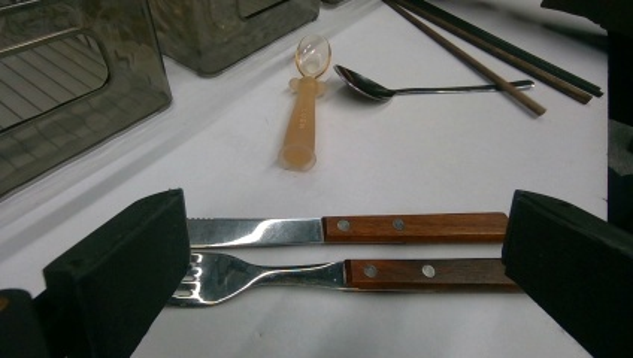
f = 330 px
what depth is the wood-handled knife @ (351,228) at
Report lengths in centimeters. 15.7 cm
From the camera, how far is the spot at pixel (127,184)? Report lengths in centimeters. 16.9 cm
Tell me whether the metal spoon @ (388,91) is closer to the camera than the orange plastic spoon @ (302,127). No
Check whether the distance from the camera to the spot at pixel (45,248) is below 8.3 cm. No
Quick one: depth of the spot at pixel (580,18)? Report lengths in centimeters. 39.6 cm
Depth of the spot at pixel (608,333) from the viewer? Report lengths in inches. 2.4 in
